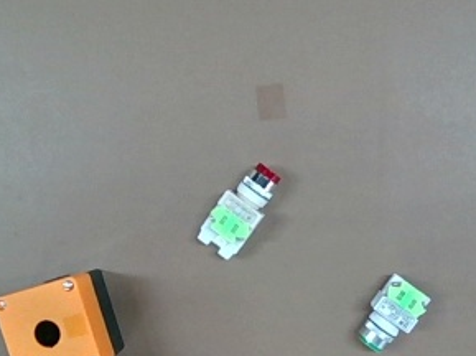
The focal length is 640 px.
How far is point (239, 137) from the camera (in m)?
0.55
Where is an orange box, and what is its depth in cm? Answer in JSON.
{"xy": [61, 333], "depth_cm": 49.5}
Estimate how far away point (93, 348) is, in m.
0.50
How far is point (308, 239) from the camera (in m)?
0.55
